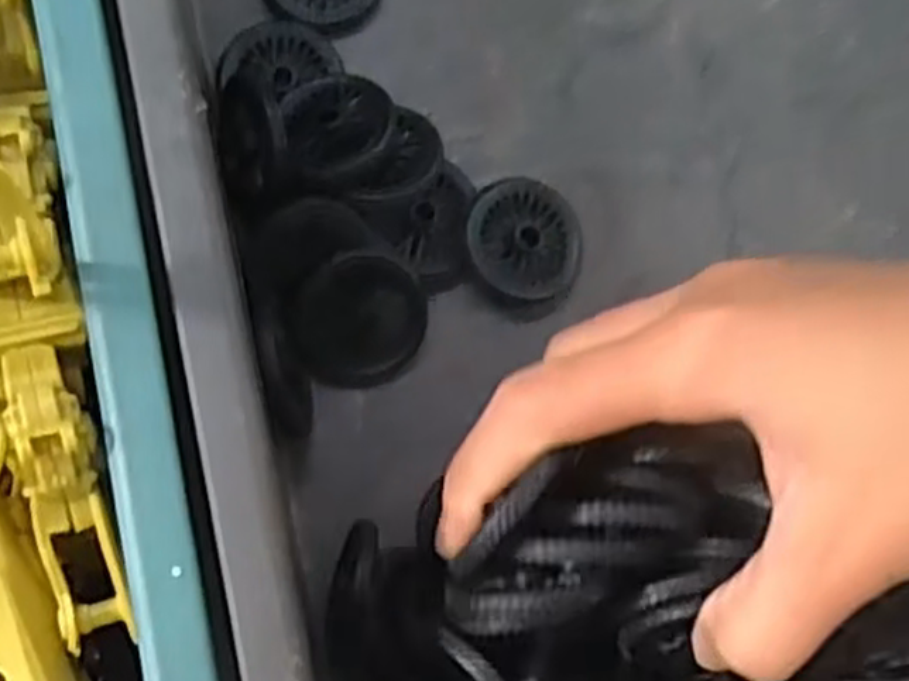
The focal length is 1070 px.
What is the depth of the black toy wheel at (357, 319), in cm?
31.3
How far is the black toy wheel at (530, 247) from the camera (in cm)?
32.5
